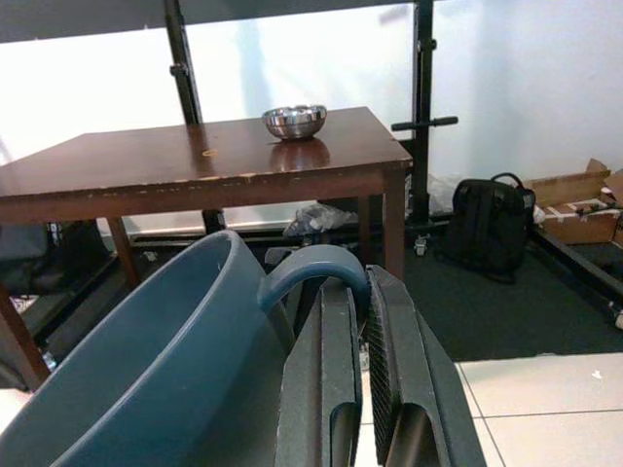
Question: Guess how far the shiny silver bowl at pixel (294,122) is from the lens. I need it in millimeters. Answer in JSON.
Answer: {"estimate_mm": 906}

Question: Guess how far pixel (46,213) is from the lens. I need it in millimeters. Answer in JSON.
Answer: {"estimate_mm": 791}

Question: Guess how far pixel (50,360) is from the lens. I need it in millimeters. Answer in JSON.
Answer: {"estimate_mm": 1200}

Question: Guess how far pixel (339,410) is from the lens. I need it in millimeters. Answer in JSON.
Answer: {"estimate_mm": 64}

